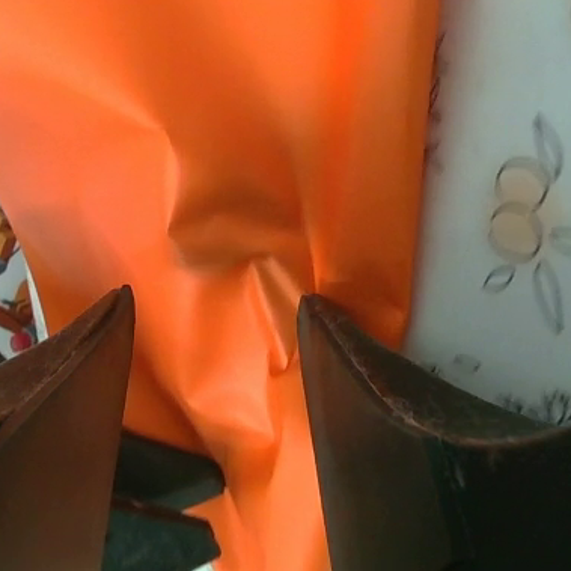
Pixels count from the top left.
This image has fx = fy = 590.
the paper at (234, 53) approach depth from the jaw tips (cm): 3.5
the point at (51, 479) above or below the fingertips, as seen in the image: below
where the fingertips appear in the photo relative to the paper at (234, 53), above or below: below
